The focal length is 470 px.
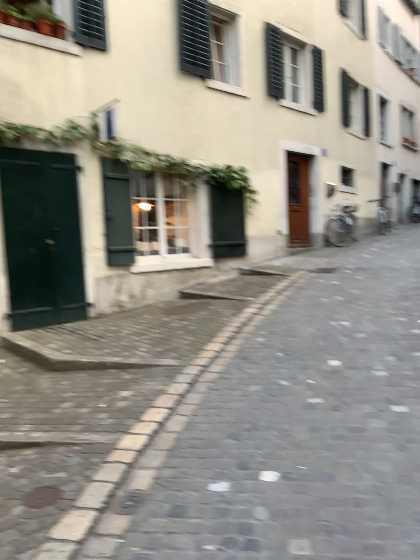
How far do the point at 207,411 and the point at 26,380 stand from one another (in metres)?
1.89

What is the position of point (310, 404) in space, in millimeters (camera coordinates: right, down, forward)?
(695, 881, 3273)

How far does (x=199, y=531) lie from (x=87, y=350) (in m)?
2.96

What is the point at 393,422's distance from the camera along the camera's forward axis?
2.91 metres

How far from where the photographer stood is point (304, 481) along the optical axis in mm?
2426

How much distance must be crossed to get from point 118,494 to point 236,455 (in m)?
0.70

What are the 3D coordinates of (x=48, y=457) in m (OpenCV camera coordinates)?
(-0.99, 1.09, 2.86)

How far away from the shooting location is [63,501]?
240 cm

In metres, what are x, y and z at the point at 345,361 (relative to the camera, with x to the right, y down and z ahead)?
(1.14, 0.70, 3.98)

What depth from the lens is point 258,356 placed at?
4336 mm

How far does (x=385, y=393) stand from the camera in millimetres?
3299

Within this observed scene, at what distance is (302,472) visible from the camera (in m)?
2.50

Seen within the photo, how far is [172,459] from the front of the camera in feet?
9.09

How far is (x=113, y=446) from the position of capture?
293 centimetres

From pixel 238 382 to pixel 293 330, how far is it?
1387 millimetres

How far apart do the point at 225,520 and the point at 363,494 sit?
0.68 metres

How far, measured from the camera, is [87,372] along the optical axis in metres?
4.32
